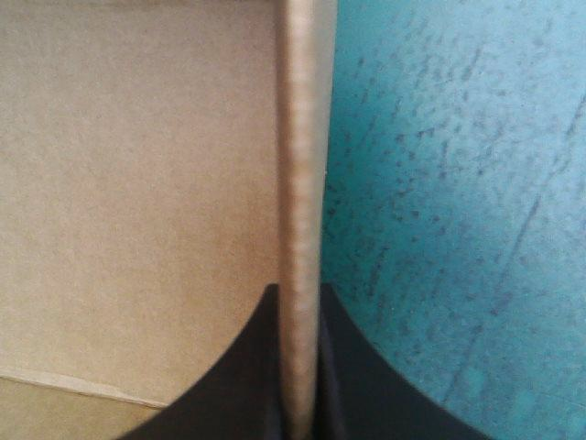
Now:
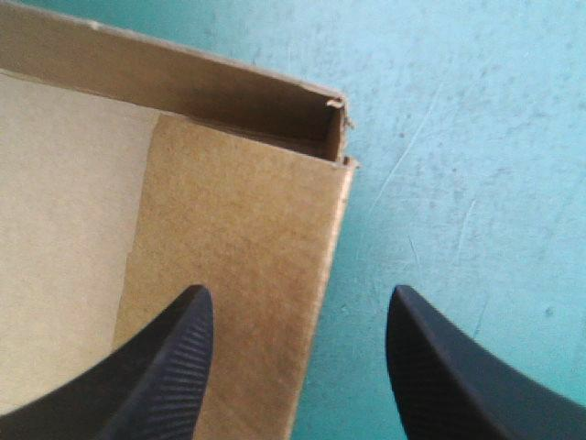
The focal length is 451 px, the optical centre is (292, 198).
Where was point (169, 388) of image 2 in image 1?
on the gripper
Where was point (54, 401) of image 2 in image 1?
on the gripper
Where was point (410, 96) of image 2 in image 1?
out of view
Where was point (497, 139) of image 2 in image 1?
out of view
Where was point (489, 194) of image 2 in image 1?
out of view
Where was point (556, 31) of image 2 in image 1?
out of view
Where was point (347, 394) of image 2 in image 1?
out of view
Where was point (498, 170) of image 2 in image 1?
out of view
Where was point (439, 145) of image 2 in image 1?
out of view
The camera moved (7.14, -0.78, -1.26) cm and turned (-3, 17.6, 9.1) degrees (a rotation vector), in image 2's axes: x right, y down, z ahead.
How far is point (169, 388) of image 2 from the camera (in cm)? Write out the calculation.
Same point in image 1: it moves with the camera, so can't triangulate
Depth by eye ≈ 8.7 cm
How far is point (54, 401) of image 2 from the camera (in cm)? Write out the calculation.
Same point in image 1: it moves with the camera, so can't triangulate
Depth by eye ≈ 6.9 cm
